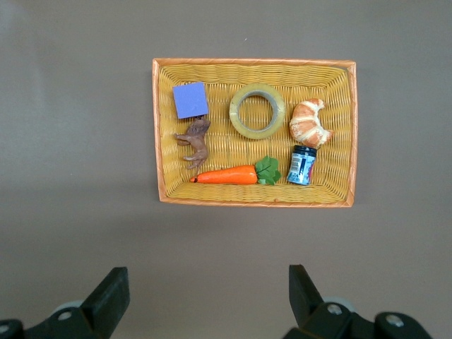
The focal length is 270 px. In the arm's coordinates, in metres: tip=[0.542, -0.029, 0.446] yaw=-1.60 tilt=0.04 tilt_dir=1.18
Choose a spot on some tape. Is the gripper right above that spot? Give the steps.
Tape: pixel (261, 90)
Spot straight below the gripper: (229, 179)
Error right in the image: about 0.068 m
Error up in the image: about 0.178 m
Image right, in the arm's axes = (cos(yaw), sin(yaw)) = (cos(-1.60), sin(-1.60)) = (-0.029, -1.000)
Image up, in the arm's axes = (-sin(yaw), cos(yaw)) = (1.000, -0.029)
Move = error right * image right + error up * image up = 0.068 * (-0.029, -1.000) + 0.178 * (1.000, -0.029) = (0.176, -0.073) m
Goal = tip + move = (0.542, -0.029) + (0.176, -0.073) = (0.718, -0.102) m
Length of the move = sqrt(0.176^2 + (-0.073)^2) = 0.191 m
Lined up (within 0.02 m)? 0.191 >= 0.02, so no
